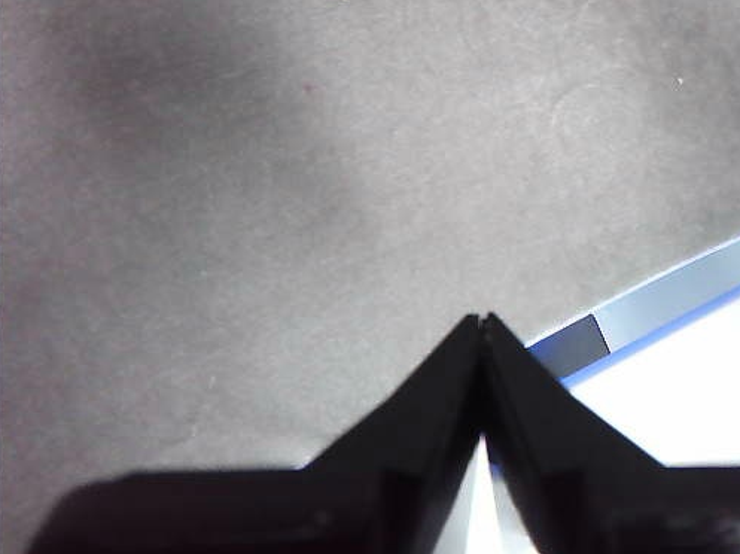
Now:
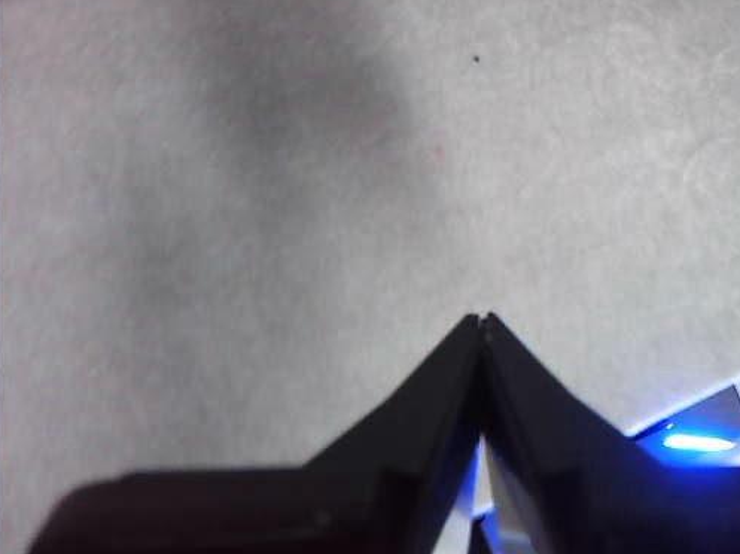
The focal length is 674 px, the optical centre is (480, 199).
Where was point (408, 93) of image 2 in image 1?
[275, 27]
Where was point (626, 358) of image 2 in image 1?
[496, 291]
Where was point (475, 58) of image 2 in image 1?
out of view
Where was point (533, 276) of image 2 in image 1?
[407, 214]
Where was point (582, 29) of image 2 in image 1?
out of view
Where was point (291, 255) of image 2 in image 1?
[147, 193]
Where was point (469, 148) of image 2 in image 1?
[340, 86]
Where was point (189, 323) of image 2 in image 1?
[32, 266]
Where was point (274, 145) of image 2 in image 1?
[126, 77]
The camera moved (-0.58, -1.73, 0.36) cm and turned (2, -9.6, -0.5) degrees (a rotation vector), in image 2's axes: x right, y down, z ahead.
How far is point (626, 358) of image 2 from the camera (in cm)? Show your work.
In image 1: (496, 291)
Lens distortion: small
With the camera's turn undone = (496, 291) rotated by (-2, 9.6, 0.5) degrees = (610, 318)
Parallax in y = 318 − 358 = -40 px
Pixels from centre = 318 − 199 = 119 px
Depth = (focal length × move down − pixels from centre × move ahead) / parallax = (674 × (-1.73) − 119 × 0.36) / (-40) = (-1166.02 − 42.84) / (-40) = -1208.86 / (-40) = 30.2 cm
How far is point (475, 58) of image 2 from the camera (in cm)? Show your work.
In image 1: out of view, so can't triangulate
Depth ≈ 32.7 cm
